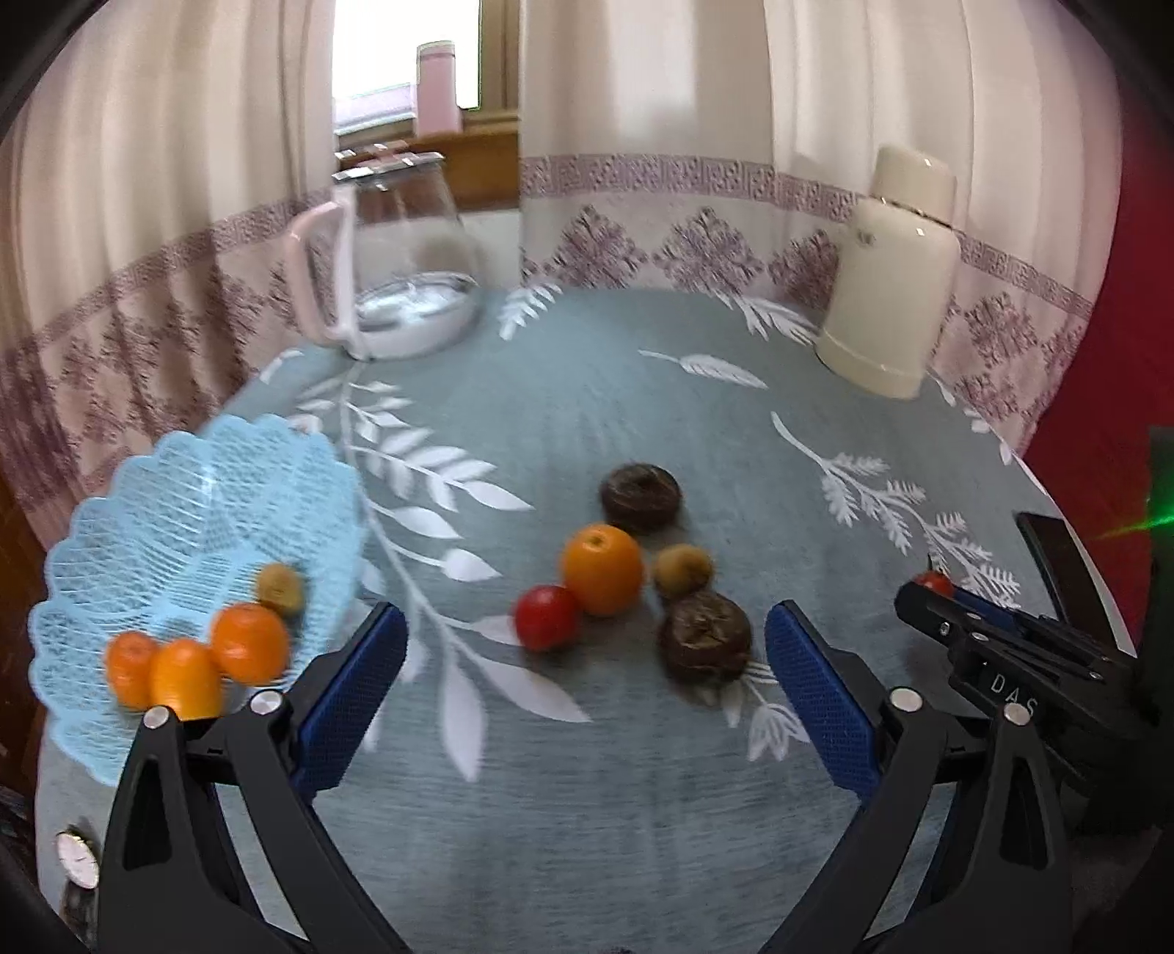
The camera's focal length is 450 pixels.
Do you know how wide the small red tomato at (x=545, y=617) is? Reply in plain English. Side to side, the width of the small red tomato at (x=545, y=617) is about 1.1 inches.
farther from camera: the cream thermos at (x=891, y=272) or the small brown fruit at (x=279, y=588)? Reply in plain English. From the camera's viewpoint, the farther of the cream thermos at (x=891, y=272) and the small brown fruit at (x=279, y=588) is the cream thermos.
What's the depth of the small red tomato at (x=545, y=617) in this frame? Reply in plain English. From the viewpoint of this photo, the small red tomato at (x=545, y=617) is 6.7 inches away.
